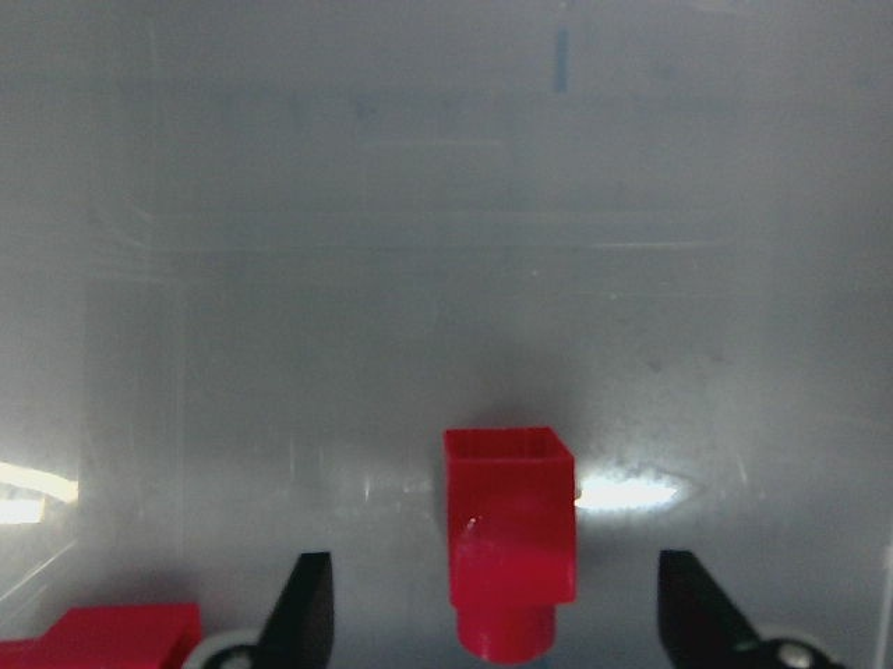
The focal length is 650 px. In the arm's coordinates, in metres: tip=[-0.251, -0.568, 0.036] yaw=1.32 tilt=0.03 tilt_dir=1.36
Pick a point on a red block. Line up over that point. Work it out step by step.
Red block: pixel (509, 477)
Spot straight below the gripper: (499, 568)
Error right in the picture ≈ 0.002 m
Error up in the picture ≈ 0.024 m
Picture right, in the arm's axes = (cos(yaw), sin(yaw)) = (cos(1.32), sin(1.32)) = (0.248, 0.969)
Picture up, in the arm's axes = (-sin(yaw), cos(yaw)) = (-0.969, 0.248)
Move = error right × picture right + error up × picture up = 0.002 × (0.248, 0.969) + 0.024 × (-0.969, 0.248) = (-0.023, 0.008) m
New position = tip + move = (-0.251, -0.568) + (-0.023, 0.008) = (-0.274, -0.560) m
Distance to move = √((-0.023)² + 0.008²) = 0.024 m
Already lined up (within 0.02 m)? 0.024 ≥ 0.02, so no
